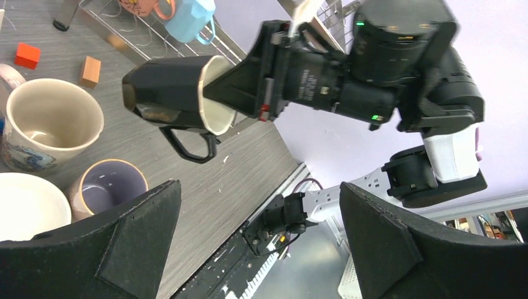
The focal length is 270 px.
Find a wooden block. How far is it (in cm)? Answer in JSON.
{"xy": [28, 52], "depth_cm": 41.6}
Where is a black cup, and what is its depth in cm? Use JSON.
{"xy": [164, 84], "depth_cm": 26.8}
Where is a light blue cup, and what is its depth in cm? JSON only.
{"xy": [183, 22], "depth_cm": 59.9}
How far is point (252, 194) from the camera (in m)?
0.71
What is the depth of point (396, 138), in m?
0.78
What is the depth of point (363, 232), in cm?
11.2
